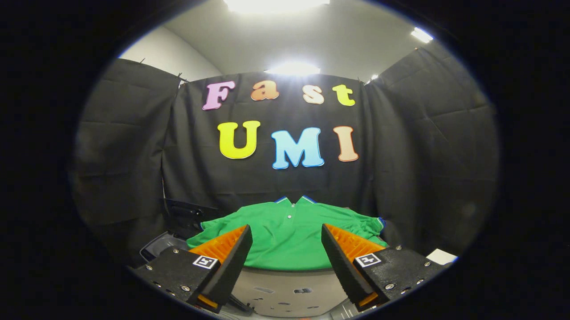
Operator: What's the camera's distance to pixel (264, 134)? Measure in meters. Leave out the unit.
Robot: 1.007
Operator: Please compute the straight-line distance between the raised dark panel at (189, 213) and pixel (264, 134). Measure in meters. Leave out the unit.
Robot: 0.765
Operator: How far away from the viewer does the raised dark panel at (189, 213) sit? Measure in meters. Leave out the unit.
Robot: 0.455
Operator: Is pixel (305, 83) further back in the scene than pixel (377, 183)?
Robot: yes
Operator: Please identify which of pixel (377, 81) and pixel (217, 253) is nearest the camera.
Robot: pixel (217, 253)
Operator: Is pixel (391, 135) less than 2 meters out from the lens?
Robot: yes
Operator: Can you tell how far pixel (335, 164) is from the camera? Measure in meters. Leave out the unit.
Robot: 0.984
